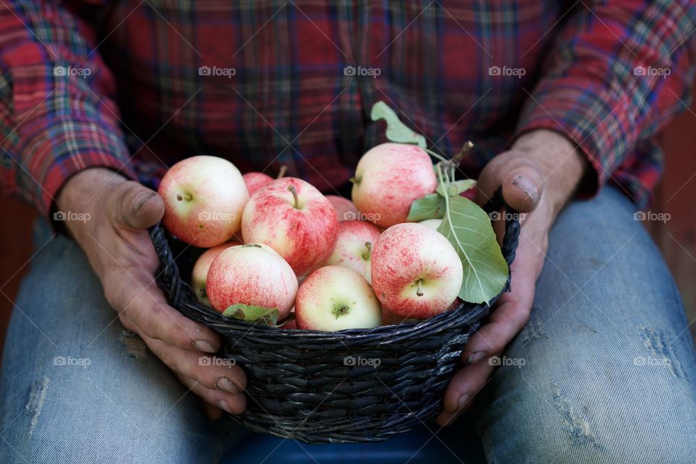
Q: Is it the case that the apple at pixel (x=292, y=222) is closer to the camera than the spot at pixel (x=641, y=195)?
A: yes
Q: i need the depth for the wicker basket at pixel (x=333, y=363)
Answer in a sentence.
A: As far as I can tell, the wicker basket at pixel (x=333, y=363) is 67.3 cm from the camera.
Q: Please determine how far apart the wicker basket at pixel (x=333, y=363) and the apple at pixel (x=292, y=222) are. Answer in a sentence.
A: Taking depth into account, the wicker basket at pixel (x=333, y=363) and the apple at pixel (x=292, y=222) are 11.0 cm apart.
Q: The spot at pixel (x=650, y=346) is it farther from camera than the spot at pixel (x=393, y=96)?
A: no
